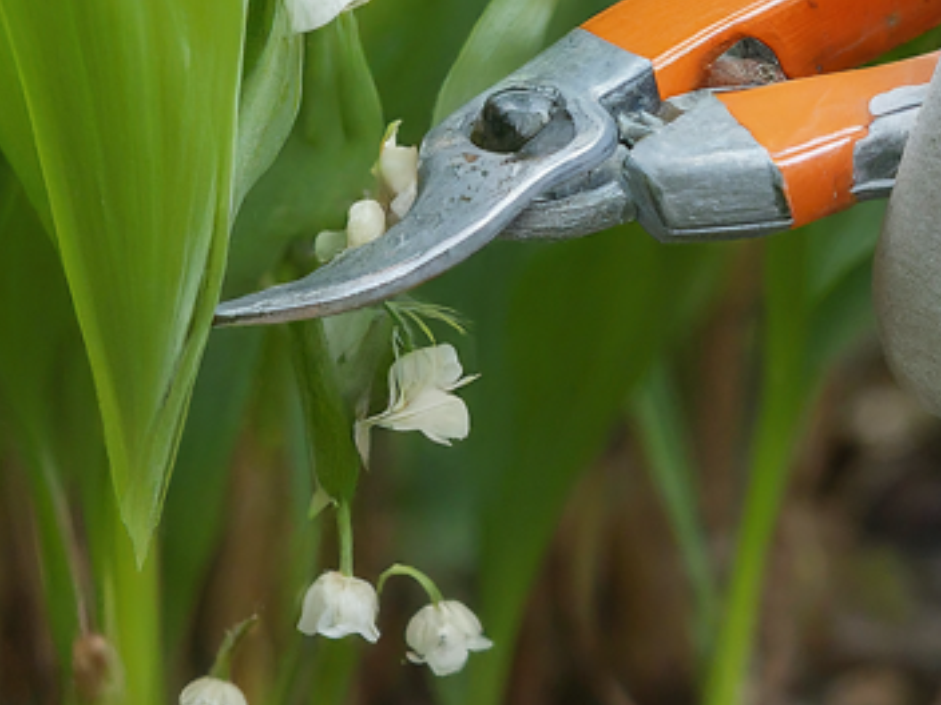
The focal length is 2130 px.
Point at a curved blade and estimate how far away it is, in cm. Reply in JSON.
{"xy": [445, 212], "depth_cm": 30.0}
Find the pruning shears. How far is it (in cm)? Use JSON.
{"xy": [688, 108], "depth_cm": 32.0}
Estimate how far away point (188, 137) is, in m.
0.279
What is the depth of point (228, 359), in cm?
38.7
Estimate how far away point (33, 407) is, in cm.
35.4
